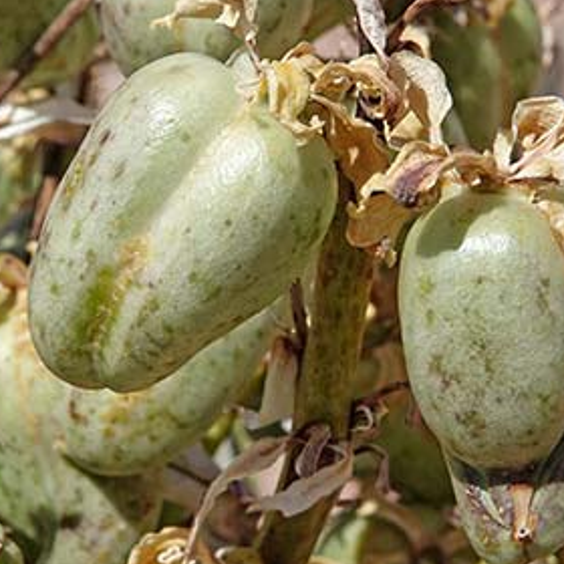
Given the green seed pod at (516, 359) and the brown twig at (47, 35), return the one closer to the camera.
Options: the brown twig | the green seed pod
the green seed pod
How long would a straight line from the green seed pod at (516, 359) to the brown twig at (47, 35) be?
Options: 40 centimetres | 19 centimetres
19 centimetres
